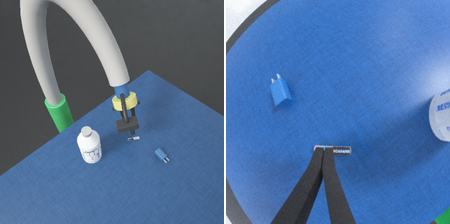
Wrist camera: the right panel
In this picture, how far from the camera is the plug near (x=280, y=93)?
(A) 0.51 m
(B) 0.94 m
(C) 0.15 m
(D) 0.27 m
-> C
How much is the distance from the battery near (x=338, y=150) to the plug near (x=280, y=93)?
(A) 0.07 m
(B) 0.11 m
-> B
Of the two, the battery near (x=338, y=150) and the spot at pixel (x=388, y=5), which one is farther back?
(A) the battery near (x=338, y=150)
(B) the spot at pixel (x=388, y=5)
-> B
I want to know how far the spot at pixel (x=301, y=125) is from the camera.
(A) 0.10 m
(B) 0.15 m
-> B
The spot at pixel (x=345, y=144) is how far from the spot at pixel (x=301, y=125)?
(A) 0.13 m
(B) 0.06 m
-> B
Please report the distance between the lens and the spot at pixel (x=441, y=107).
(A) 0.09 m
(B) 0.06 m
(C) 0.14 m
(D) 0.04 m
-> A
